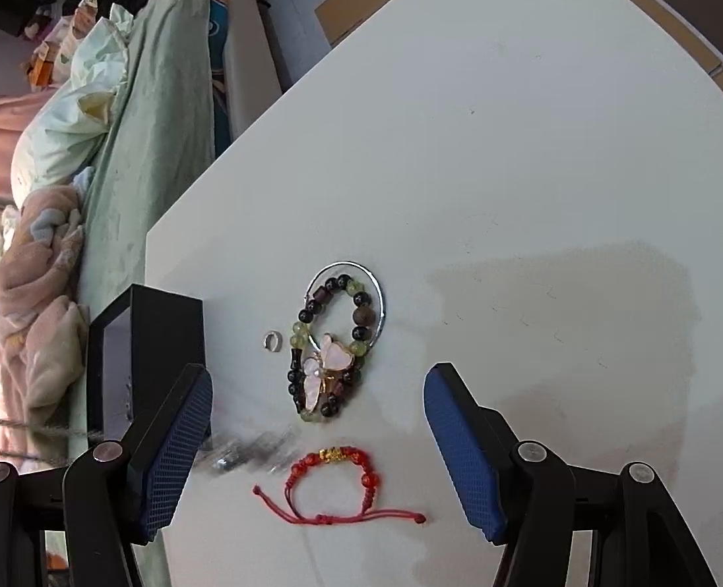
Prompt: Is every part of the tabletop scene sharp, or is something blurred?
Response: A shiny patch near the left finger is blurred

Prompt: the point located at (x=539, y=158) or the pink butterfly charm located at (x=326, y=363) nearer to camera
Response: the point located at (x=539, y=158)

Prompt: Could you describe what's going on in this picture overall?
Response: A gripper with two blue-padded fingers is held over a white table with a beaded bracelet, a silver bangle, a red cord bracelet, a small ring and an open black box. Behind the table is what looks like a bed with a green cover, pillows and a rumpled pinkish blanket.

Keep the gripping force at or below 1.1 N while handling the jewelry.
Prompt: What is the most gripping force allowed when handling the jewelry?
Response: The gripping force may be at most 1.1 N.

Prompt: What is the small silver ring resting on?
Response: The white tabletop

